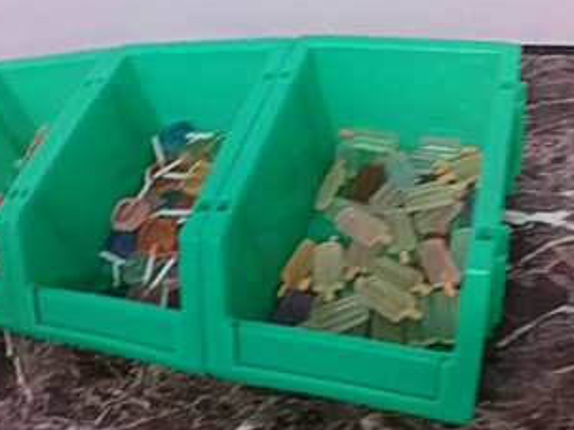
Estimate the camera's range to point (415, 385).
1) 254mm 2) 157mm
1) 254mm

point (257, 267) further than 800mm from cam
1) No 2) Yes
1) No

What is the distance between the camera and point (103, 162)?
1) 271mm 2) 193mm 3) 381mm 4) 534mm
3) 381mm

whether point (384, 347) is farther from the viewer than point (52, 59)
1) Yes 2) No
2) No

Find the real distance, not the image one, between point (103, 162) and point (415, 385).
1) 147mm 2) 357mm 3) 229mm
3) 229mm

What's the z-distance of point (54, 77) from the camera?
1) 745mm 2) 1303mm 3) 426mm 4) 243mm
3) 426mm

Looking at this photo, what's the depth of point (548, 61)?
1) 219mm 2) 411mm
2) 411mm

Work out how far point (548, 61) is from point (257, 267).
1) 253mm 2) 131mm
1) 253mm

